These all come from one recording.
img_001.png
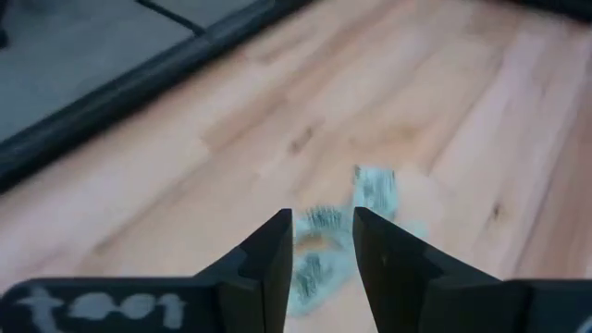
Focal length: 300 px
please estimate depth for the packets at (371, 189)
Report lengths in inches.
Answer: About 8.9 inches.
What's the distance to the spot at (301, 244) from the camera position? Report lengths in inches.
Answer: About 8.0 inches.
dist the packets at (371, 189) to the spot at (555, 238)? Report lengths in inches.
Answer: About 5.1 inches.
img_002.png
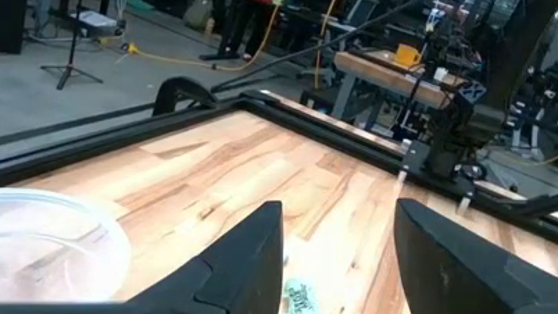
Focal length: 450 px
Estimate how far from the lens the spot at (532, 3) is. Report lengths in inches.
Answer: About 23.5 inches.
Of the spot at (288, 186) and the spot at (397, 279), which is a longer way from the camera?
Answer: The spot at (288, 186).
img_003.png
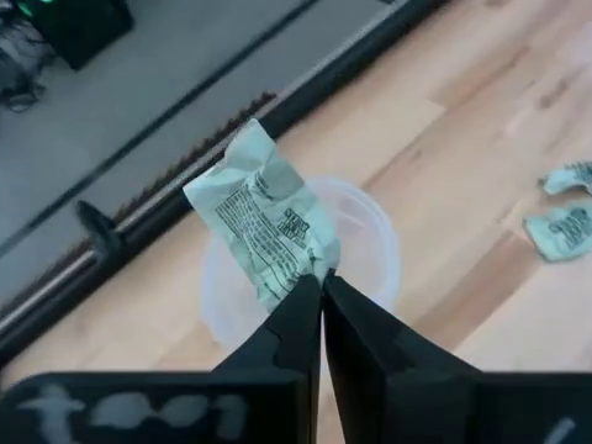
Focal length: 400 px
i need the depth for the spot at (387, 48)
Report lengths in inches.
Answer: About 15.4 inches.
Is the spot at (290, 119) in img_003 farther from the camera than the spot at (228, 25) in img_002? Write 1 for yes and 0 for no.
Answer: 0
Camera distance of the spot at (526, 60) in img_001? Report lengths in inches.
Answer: About 13.1 inches.
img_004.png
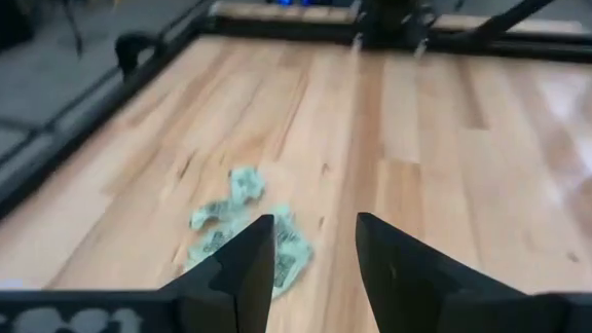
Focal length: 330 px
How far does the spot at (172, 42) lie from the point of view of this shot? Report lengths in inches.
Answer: About 23.2 inches.
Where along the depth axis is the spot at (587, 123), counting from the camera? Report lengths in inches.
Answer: About 16.8 inches.
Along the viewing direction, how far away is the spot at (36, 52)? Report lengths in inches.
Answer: About 105.6 inches.
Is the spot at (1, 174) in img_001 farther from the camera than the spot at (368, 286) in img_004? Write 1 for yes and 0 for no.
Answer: 1
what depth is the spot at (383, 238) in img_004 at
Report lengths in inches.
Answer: About 3.3 inches.
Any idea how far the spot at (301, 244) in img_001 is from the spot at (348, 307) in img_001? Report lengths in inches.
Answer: About 1.9 inches.
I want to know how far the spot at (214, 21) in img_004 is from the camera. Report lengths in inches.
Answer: About 26.7 inches.
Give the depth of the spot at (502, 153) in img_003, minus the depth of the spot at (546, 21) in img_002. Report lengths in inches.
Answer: -11.9 inches.
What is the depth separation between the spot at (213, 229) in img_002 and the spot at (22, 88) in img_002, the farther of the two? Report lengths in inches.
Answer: About 95.5 inches.
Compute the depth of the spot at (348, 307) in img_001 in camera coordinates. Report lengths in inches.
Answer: About 7.1 inches.
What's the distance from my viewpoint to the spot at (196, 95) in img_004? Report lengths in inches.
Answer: About 19.4 inches.
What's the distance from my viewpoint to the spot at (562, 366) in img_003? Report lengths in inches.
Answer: About 8.7 inches.
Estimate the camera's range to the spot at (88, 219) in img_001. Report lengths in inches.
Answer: About 8.7 inches.
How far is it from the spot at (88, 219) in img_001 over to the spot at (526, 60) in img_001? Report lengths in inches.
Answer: About 17.9 inches.
